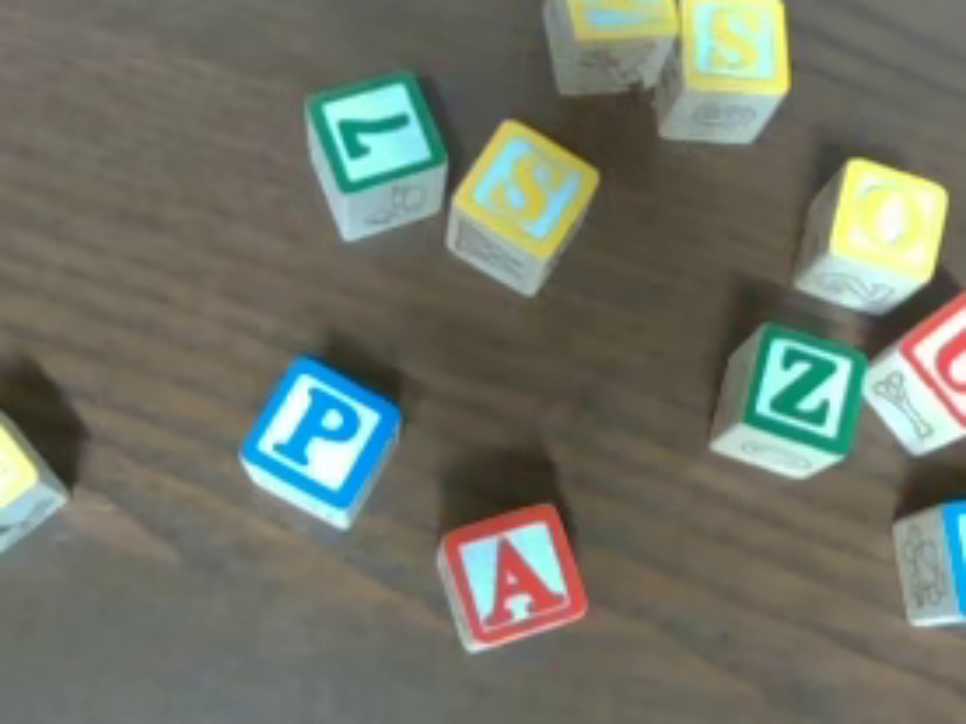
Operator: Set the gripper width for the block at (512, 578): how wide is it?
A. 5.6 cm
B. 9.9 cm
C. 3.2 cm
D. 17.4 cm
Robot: C.
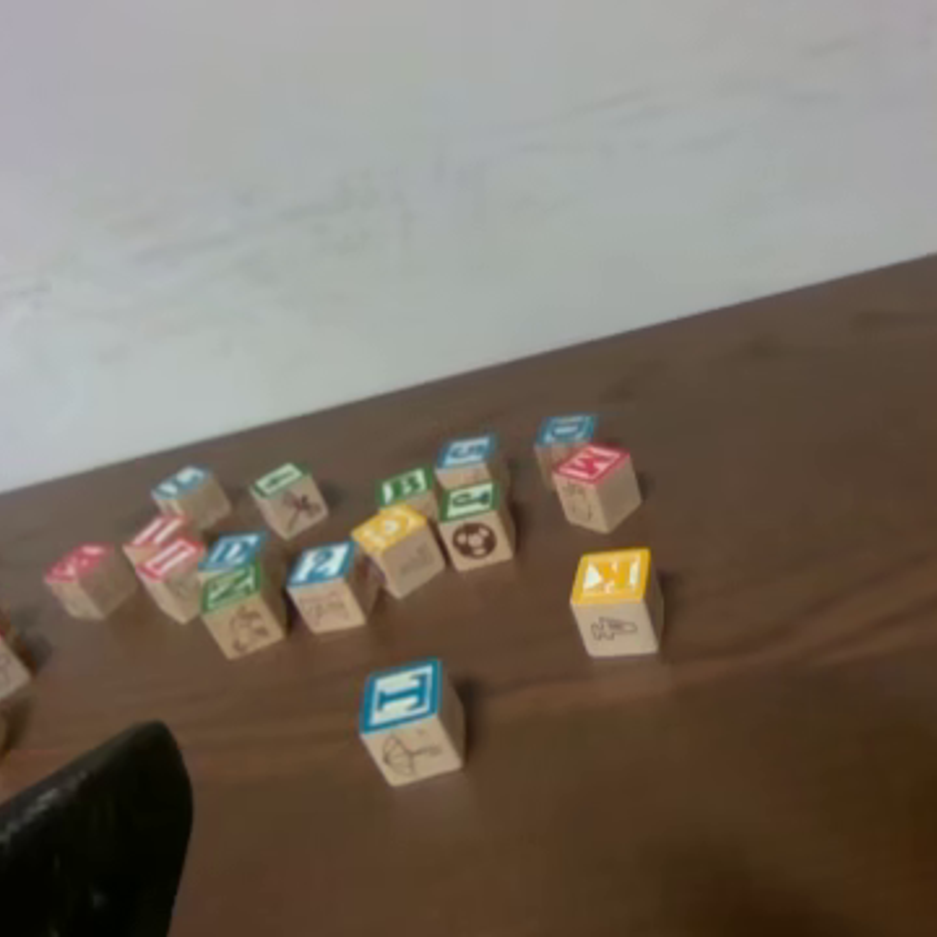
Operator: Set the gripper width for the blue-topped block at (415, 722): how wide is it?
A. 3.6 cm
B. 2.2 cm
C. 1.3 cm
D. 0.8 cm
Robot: A.
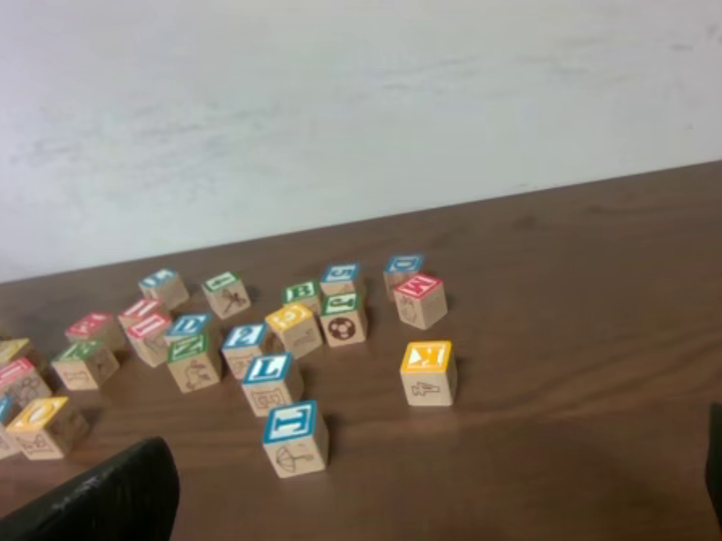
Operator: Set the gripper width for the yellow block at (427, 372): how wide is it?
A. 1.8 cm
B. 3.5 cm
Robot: B.
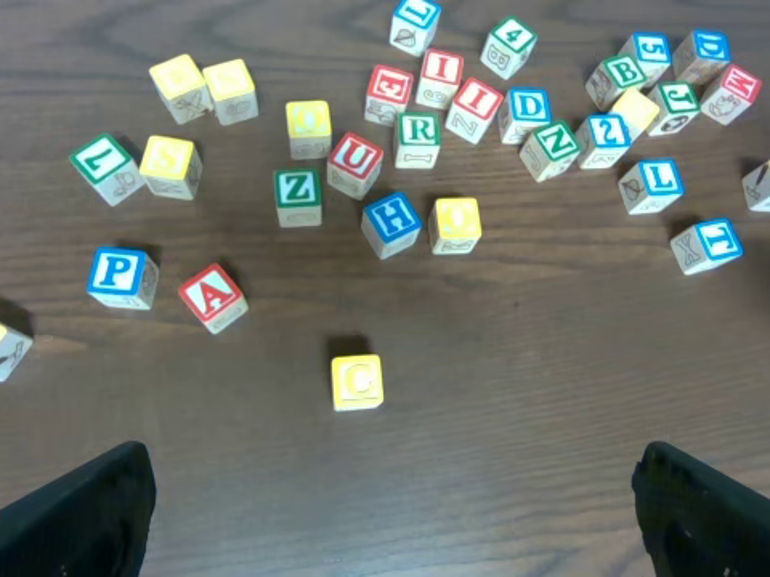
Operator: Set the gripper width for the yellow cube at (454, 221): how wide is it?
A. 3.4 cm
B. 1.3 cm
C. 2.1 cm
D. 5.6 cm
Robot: A.
